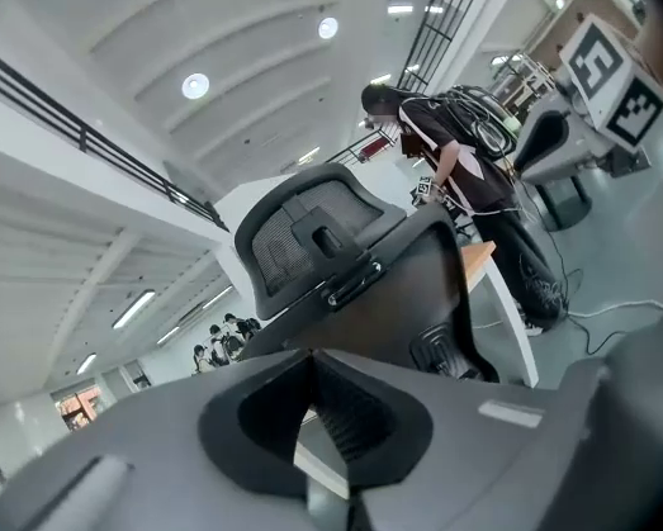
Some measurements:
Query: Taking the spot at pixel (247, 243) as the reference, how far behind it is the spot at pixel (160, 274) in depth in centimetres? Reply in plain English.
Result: Around 194.9 centimetres, I think.
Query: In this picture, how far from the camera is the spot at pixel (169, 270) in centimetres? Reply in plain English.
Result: Somewhere near 241.4 centimetres.
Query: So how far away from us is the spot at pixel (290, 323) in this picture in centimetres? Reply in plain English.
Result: It's 28.8 centimetres away.
